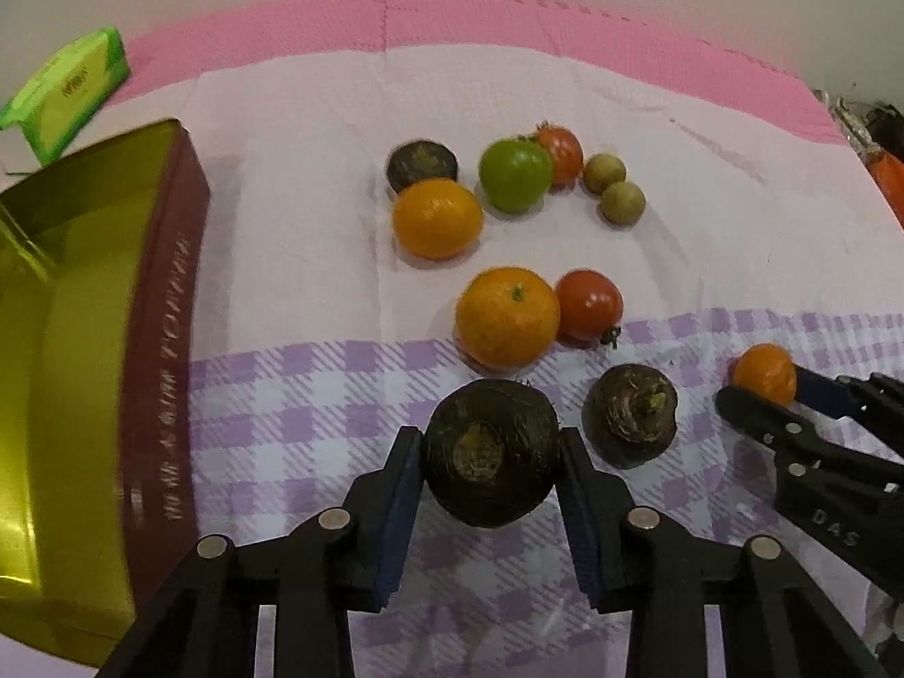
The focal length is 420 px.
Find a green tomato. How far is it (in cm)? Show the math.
Position in the image: (517, 167)
Endpoints: (488, 147), (540, 199)
Size in pixels = √((540 − 488)² + (199 − 147)²) = 74 px
Actual size ≈ 3.5 cm
Distance = focal length × actual size ÷ size in pixels = 420 × 3.5 ÷ 74 = 19.9 cm
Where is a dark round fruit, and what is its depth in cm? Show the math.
Position in the image: (490, 441)
Endpoints: (424, 453), (559, 453)
Size in pixels = 559 − 424 = 135 px
Actual size ≈ 3.6 cm
Distance = focal length × actual size ÷ size in pixels = 420 × 3.6 ÷ 135 = 11.2 cm
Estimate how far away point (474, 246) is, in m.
0.197
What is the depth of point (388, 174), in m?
0.188
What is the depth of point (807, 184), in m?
0.305
